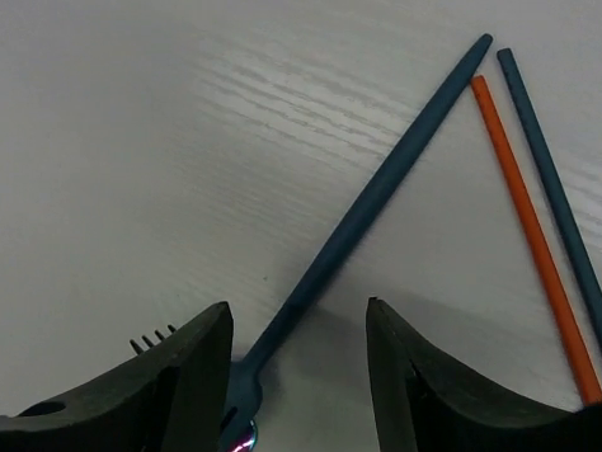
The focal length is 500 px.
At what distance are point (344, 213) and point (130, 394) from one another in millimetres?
99

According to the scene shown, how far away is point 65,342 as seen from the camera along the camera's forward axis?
195 mm

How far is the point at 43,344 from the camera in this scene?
0.197 meters

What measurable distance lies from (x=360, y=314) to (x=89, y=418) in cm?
11.1

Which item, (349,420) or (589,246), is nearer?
(589,246)

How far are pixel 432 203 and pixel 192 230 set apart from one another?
0.270 feet

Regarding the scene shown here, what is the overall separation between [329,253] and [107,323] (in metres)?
0.090

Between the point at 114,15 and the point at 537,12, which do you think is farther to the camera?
the point at 114,15

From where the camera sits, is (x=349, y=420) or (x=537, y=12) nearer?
(x=537, y=12)

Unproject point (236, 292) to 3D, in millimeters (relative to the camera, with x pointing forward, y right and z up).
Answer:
(176, -22, -23)

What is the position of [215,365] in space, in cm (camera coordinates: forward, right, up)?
(12.3, -2.1, -3.4)

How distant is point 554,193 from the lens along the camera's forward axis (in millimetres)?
146

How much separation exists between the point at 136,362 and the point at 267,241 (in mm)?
79

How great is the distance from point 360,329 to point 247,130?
7.7 centimetres

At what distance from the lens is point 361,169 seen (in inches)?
6.38

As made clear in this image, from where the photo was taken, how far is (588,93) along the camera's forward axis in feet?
0.474

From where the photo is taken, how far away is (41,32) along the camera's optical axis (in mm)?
186

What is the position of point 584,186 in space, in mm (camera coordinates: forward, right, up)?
(146, 84, 12)

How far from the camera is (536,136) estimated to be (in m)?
0.146

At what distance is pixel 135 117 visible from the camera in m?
0.179

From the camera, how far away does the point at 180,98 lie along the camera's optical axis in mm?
175
